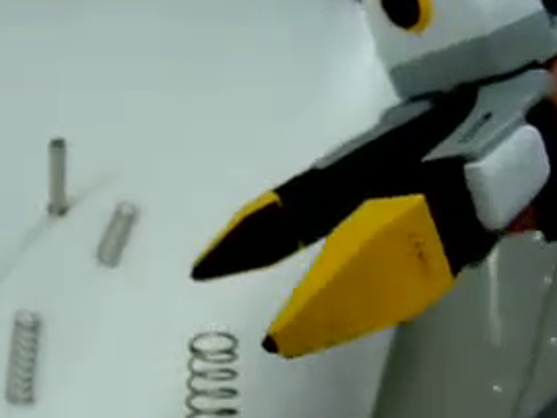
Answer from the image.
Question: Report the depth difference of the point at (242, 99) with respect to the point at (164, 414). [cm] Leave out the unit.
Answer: 30.5

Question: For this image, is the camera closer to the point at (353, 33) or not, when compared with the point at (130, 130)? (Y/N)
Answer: N

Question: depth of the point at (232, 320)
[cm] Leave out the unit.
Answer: 26.4

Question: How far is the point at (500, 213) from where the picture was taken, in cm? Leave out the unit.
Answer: 11.0

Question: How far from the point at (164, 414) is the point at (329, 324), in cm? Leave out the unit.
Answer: 13.8

